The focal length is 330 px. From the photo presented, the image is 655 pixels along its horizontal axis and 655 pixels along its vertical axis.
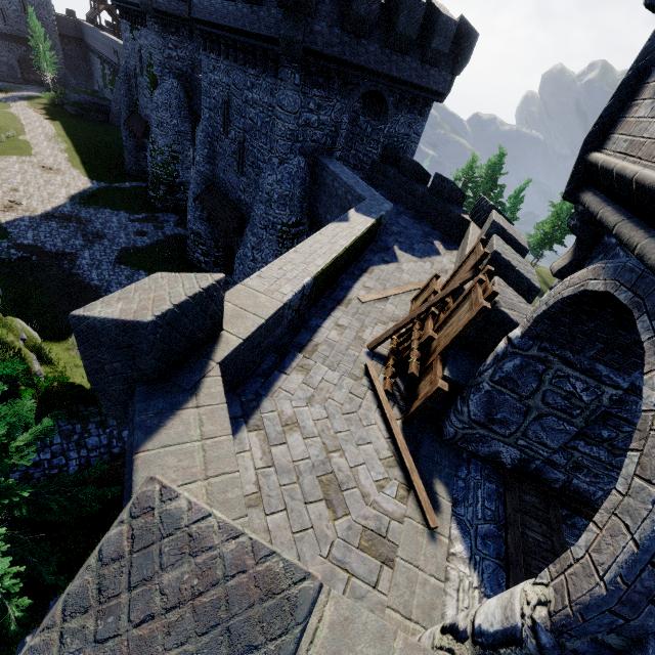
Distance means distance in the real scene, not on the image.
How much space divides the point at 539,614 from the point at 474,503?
10.7ft

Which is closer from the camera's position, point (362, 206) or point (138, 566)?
point (138, 566)

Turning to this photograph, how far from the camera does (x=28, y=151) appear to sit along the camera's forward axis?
33406mm

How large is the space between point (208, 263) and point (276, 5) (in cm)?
1634

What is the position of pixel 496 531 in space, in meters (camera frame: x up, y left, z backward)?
(-2.92, -2.42, -4.69)

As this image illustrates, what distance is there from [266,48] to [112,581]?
17.6 metres

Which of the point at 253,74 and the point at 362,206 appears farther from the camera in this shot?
the point at 253,74

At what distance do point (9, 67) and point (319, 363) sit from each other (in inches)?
3255

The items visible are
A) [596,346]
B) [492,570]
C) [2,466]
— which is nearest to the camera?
[596,346]

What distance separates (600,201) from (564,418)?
289 cm

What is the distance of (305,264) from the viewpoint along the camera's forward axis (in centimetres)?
727

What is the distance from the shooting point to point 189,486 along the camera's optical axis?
320cm

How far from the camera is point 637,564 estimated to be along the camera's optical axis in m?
1.60

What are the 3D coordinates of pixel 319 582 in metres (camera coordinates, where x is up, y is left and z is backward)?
(-1.57, 0.05, -2.02)

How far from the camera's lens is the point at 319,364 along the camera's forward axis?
6.39 metres

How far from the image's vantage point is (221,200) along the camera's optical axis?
67.1 ft

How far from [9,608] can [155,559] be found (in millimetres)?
9144

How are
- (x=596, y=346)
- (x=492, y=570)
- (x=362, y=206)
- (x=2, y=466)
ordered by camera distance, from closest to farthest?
(x=596, y=346) → (x=492, y=570) → (x=2, y=466) → (x=362, y=206)

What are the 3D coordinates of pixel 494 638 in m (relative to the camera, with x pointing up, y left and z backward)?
(-2.09, -1.12, -2.20)

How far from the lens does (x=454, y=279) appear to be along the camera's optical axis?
820cm

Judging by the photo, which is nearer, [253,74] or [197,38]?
[253,74]

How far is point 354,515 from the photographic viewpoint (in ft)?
14.3

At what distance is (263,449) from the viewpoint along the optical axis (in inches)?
188
